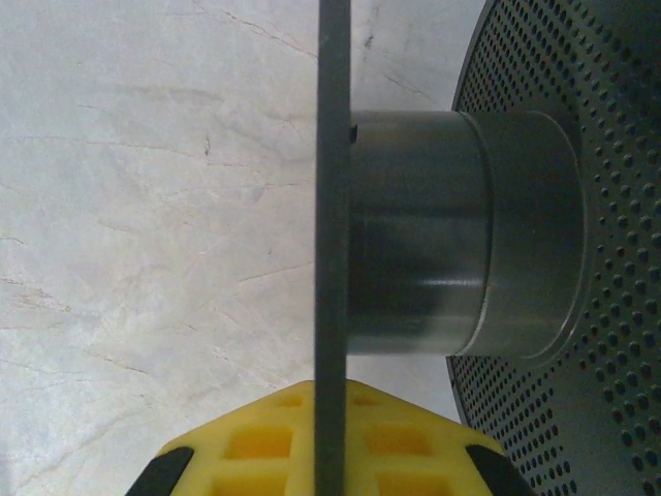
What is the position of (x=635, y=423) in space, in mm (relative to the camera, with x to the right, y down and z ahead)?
(63, 35, 82)

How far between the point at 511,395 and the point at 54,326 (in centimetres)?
25.3

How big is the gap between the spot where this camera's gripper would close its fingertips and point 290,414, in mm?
22

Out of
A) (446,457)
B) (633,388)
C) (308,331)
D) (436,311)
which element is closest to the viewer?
(446,457)

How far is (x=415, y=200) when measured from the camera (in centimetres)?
10.1

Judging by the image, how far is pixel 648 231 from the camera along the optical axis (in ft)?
0.265

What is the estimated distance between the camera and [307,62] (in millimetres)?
240

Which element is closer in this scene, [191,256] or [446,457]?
[446,457]

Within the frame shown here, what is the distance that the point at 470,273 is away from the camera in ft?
0.334

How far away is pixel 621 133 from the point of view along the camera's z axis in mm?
88

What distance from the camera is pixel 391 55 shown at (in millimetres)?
239

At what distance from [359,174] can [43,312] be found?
236mm

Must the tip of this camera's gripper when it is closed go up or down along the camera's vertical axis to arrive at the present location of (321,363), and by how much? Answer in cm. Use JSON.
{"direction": "up", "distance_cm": 2.1}

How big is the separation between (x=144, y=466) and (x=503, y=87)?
10.82 inches

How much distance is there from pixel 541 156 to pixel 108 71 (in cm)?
24.7

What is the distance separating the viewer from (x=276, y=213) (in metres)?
0.241

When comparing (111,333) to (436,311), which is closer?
(436,311)

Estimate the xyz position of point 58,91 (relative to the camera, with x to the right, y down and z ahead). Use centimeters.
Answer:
(-16.2, -9.6, 24.4)

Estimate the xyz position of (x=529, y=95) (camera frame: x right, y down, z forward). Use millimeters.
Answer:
(63, -47, 124)

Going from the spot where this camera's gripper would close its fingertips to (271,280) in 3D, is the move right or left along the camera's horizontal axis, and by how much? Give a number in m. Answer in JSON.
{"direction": "left", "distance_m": 0.033}

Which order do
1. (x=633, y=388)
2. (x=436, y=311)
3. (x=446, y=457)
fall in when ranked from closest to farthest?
(x=446, y=457) < (x=633, y=388) < (x=436, y=311)

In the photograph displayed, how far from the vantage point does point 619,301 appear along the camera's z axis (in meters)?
0.087

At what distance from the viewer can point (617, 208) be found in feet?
0.291

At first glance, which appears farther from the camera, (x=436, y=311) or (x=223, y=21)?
(x=223, y=21)

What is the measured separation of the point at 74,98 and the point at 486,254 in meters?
0.257

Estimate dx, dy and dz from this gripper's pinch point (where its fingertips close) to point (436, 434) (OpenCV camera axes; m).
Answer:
(0.018, -0.004, -0.025)

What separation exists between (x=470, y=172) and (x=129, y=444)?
0.251 metres
